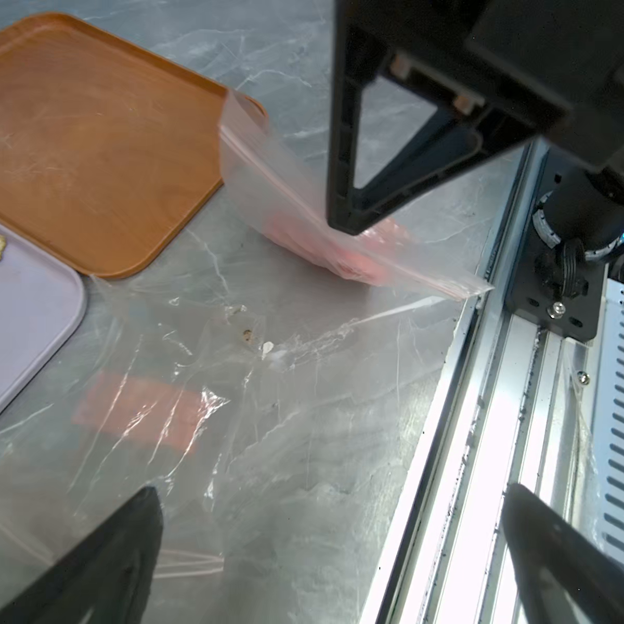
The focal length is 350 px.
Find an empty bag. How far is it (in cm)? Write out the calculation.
Pixel: (180, 399)
Endpoints: (17, 428), (225, 470)
Apparent size = sqrt((225 - 17)^2 + (470 - 428)^2) = 212 px
Actual size ≈ 13.3 cm
Depth = focal length * actual size / apparent size = 350 * 13.3 / 212 = 22.0 cm
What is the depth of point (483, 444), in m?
0.24
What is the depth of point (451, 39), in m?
0.08
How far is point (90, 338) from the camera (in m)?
0.25
